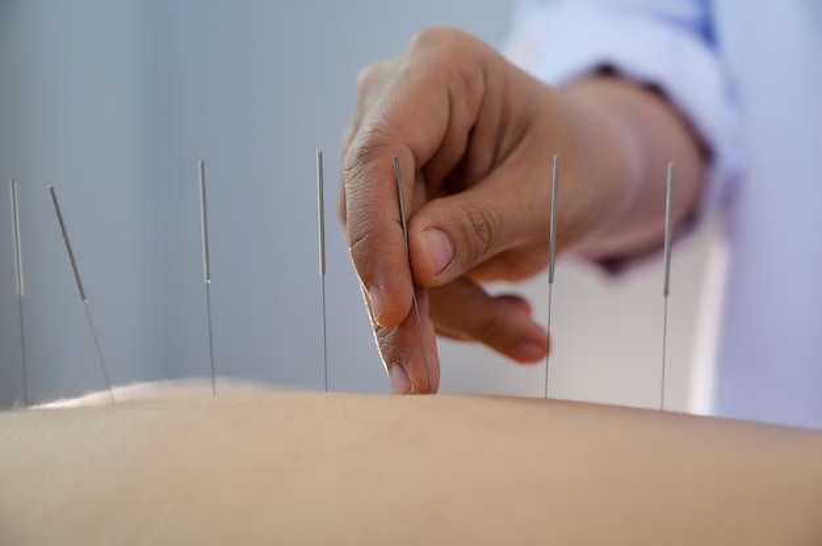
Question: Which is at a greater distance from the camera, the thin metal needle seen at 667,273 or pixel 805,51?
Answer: Looks like pixel 805,51.

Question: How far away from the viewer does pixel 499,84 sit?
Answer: It's 40.1 cm away.

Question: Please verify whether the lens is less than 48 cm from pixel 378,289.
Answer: yep

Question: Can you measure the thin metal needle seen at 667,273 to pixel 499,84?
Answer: Close to 8.7 cm.

